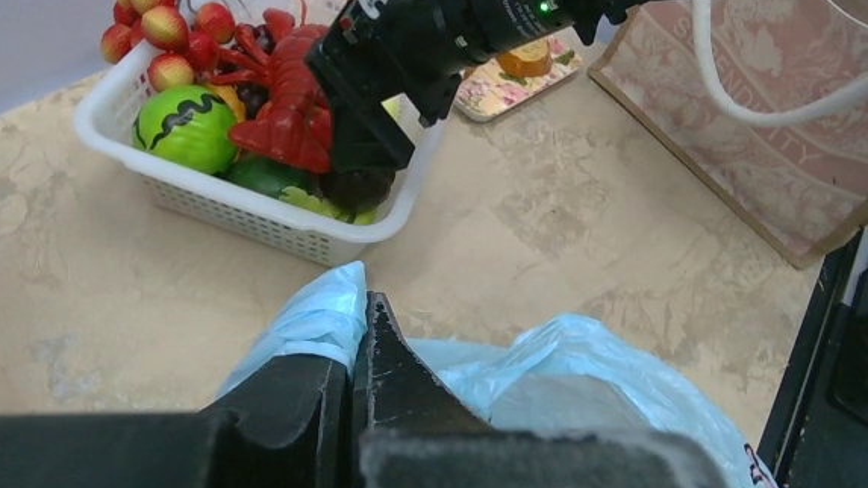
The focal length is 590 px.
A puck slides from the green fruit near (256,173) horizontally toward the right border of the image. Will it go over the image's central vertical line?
yes
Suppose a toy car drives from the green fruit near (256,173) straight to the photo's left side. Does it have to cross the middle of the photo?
no
